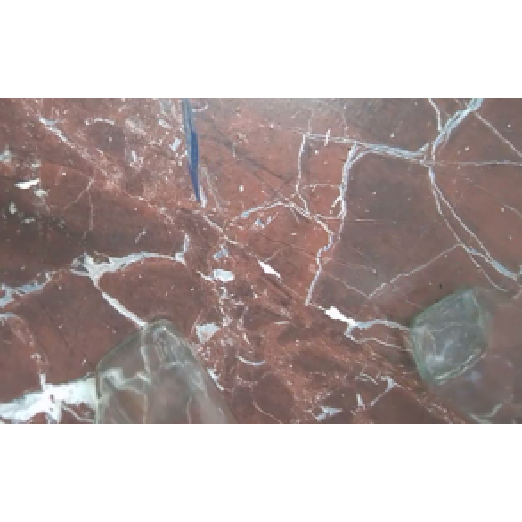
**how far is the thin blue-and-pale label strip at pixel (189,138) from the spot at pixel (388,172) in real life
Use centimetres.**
12.4

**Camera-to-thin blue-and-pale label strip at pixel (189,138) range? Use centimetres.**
22.3

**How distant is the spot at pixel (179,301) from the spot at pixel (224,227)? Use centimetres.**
4.7

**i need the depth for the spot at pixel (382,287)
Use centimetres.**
28.6

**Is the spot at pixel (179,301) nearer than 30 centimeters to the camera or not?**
yes

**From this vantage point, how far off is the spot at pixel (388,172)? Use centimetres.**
27.5

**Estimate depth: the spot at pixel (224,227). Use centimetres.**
23.9

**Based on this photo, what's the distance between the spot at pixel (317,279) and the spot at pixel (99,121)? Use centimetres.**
15.4

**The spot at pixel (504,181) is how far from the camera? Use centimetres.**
30.8

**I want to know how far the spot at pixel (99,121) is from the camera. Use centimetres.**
20.2

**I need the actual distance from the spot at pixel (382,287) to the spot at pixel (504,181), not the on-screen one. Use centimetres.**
10.3

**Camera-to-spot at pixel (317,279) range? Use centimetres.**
26.7

